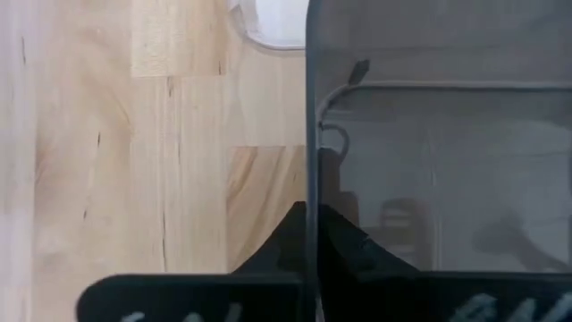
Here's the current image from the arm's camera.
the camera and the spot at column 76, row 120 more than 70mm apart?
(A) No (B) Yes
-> B
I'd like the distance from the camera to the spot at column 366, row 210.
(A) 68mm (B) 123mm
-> B
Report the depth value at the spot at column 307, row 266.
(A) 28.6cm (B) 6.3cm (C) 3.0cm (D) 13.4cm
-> B
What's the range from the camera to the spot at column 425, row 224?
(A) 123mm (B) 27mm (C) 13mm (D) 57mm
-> A
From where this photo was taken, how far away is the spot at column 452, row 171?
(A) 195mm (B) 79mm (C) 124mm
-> C
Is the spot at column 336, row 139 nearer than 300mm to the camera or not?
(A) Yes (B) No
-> A
